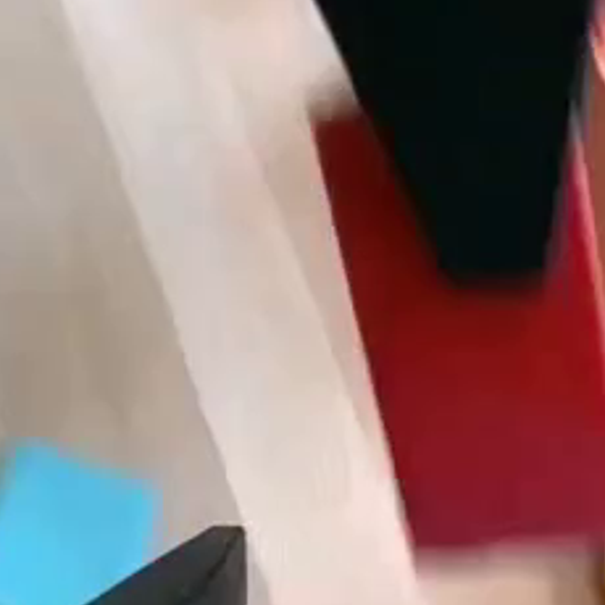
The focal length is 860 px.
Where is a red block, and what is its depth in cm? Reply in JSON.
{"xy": [498, 419], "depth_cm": 10.4}
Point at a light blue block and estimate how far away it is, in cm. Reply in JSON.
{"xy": [51, 545], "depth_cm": 14.5}
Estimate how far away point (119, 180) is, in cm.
21.9
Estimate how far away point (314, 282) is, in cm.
24.6
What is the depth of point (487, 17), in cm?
8.0
